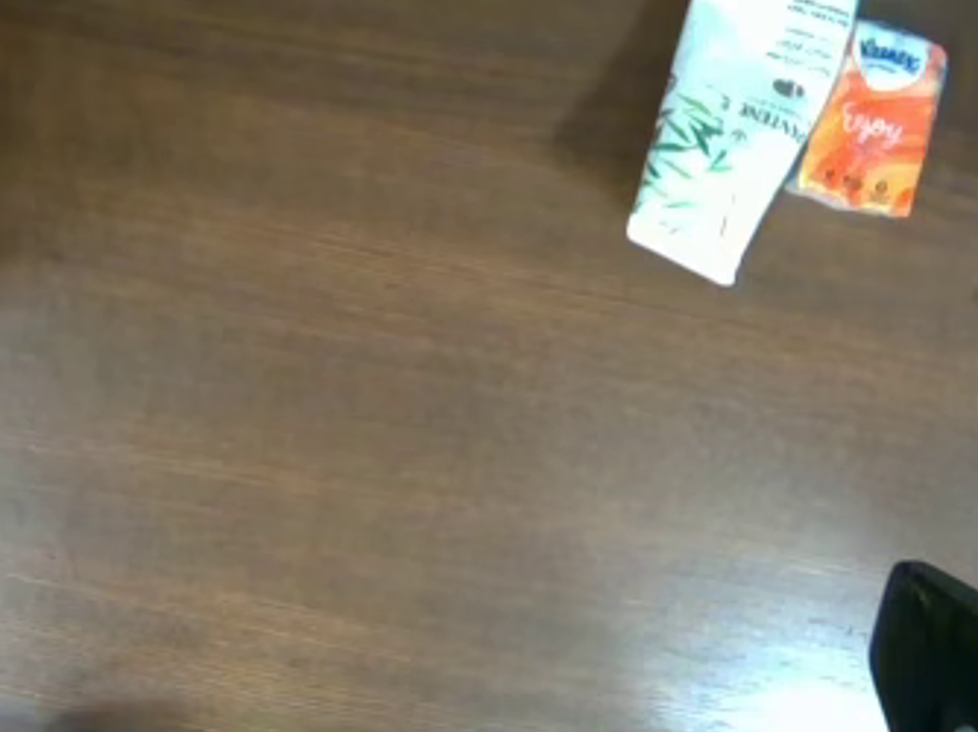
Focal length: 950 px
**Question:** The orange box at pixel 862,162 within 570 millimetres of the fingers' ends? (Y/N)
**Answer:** Y

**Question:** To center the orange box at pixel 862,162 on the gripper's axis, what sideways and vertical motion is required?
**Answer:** 189 millimetres right, 57 millimetres down

